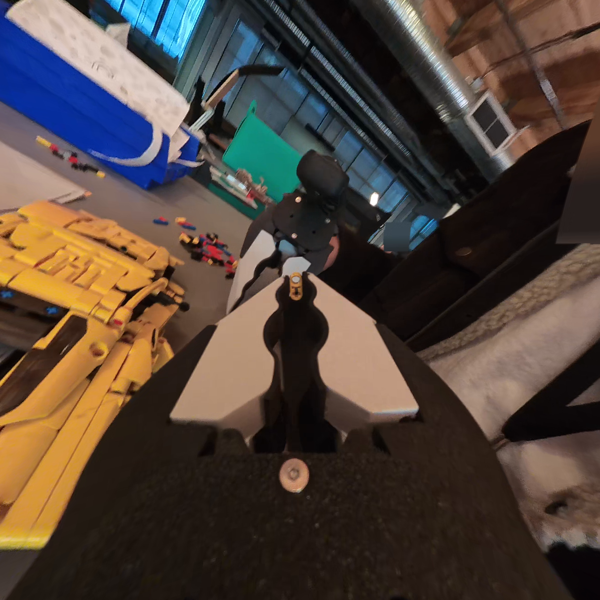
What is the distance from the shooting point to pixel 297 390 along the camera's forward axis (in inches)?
10.38

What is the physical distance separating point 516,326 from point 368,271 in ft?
0.675

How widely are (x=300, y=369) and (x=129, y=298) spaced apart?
19.2 centimetres

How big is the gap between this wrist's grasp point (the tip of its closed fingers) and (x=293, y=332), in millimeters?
207

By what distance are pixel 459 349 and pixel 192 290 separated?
11.86 inches

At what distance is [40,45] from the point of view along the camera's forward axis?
0.326 m

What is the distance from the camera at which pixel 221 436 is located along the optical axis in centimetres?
6.0

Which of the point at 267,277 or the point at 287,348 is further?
the point at 267,277

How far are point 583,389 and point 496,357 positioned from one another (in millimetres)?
51

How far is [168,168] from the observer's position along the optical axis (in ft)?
1.410

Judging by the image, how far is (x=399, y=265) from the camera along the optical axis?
1.079 feet

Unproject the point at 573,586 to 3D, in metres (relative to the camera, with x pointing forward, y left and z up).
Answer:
(0.130, -0.141, -0.148)

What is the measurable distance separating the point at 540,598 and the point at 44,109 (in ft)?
2.010

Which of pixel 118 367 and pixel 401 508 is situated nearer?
pixel 401 508

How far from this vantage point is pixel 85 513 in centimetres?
4.8

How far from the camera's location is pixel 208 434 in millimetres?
60

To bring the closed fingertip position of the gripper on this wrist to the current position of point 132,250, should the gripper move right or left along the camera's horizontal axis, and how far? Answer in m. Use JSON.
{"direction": "left", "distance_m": 0.147}

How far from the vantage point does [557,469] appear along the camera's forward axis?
0.566ft

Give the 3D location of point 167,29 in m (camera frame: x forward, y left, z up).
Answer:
(4.678, 2.471, 5.021)

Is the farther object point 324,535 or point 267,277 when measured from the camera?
point 267,277

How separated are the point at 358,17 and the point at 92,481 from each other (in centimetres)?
580.5

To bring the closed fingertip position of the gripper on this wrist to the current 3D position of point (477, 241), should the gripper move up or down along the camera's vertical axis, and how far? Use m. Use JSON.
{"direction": "up", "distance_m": 0.047}

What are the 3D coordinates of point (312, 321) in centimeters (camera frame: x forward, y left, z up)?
(11.0, -0.6, -0.9)

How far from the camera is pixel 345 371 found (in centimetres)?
7.7

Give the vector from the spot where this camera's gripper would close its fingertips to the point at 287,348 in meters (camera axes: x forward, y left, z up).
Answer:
(0.169, 0.016, -0.076)

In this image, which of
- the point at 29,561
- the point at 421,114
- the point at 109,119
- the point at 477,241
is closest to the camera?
the point at 29,561

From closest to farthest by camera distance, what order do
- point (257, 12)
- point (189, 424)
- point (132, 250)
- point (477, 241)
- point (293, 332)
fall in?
point (189, 424) < point (132, 250) < point (477, 241) < point (293, 332) < point (257, 12)
